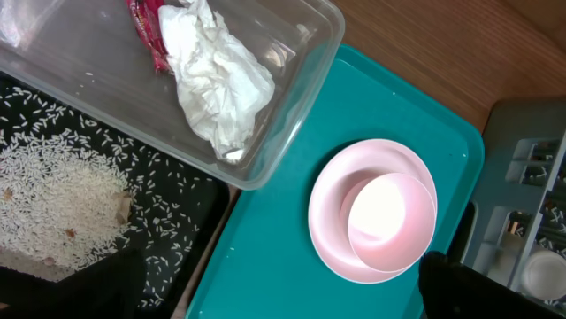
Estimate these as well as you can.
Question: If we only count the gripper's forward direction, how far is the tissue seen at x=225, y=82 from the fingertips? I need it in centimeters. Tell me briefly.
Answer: 23 centimetres along the approach axis.

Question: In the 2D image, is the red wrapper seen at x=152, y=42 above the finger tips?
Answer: Yes.

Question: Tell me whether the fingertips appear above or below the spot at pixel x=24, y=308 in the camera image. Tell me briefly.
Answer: In the camera image, the fingertips are above the spot at pixel x=24, y=308.

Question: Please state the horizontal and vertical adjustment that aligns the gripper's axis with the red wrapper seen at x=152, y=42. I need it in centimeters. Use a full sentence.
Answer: The gripper should go 13 centimetres to the left and 5 centimetres up.

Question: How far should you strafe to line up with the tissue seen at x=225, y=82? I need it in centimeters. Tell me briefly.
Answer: For the tissue seen at x=225, y=82: 6 centimetres to the left.

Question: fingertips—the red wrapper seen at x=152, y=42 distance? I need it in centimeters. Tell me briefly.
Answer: roughly 27 centimetres

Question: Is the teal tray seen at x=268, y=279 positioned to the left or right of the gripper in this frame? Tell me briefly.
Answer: It's left for the teal tray seen at x=268, y=279.

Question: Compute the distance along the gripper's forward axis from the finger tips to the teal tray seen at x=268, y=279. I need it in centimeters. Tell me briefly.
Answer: Roughly 19 centimetres.

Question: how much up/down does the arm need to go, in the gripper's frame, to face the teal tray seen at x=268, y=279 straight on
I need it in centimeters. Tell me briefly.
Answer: Jog 22 centimetres down.

